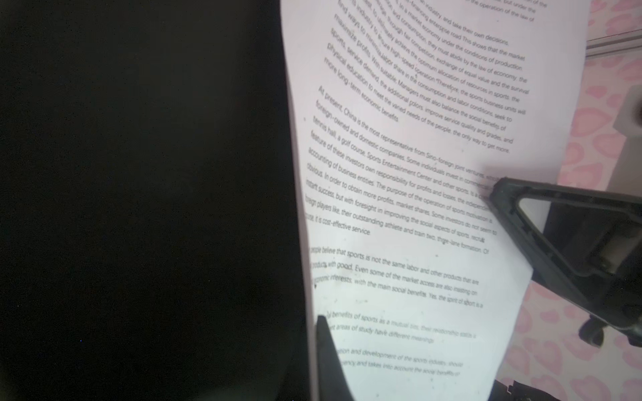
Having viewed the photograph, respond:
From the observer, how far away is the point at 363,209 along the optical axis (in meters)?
0.117

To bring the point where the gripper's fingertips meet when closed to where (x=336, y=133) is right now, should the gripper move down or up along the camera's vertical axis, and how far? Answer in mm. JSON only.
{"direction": "up", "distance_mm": 79}

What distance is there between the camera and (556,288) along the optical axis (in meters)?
0.144

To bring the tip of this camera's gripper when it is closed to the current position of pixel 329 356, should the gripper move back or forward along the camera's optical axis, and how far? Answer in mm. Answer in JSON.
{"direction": "back", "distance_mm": 24}

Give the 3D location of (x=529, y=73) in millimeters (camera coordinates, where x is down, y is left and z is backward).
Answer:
(-80, -146, -152)

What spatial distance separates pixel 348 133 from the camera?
109 millimetres

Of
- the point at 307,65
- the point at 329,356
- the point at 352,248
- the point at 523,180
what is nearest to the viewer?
the point at 329,356

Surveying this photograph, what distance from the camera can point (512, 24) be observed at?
0.152m

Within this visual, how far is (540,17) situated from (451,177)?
0.133 meters

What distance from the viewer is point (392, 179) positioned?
0.124 meters

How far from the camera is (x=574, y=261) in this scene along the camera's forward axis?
0.139 metres

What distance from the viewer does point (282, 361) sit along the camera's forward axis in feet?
0.373

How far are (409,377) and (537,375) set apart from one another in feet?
2.511

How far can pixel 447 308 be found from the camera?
13.2 cm

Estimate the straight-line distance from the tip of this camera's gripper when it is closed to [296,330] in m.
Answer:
0.029

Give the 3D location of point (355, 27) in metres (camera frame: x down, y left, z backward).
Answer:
(-0.077, -0.020, -0.106)

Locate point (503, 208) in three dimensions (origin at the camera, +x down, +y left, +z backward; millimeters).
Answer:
(5, -118, -139)

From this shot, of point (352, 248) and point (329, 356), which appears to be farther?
point (352, 248)

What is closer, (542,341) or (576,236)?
(576,236)

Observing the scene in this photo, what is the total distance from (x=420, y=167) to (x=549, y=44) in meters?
0.135

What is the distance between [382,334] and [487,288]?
3.07 inches

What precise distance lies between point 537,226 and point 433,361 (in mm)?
117

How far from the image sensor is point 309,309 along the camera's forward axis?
9.1 cm

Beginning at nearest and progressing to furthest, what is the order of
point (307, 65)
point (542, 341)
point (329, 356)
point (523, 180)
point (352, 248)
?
1. point (329, 356)
2. point (307, 65)
3. point (352, 248)
4. point (523, 180)
5. point (542, 341)

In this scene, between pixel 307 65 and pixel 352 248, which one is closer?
pixel 307 65

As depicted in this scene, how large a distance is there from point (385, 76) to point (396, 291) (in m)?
0.110

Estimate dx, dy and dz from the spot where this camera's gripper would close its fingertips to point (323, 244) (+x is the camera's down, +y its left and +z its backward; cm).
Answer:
(-3.2, -0.5, -0.8)
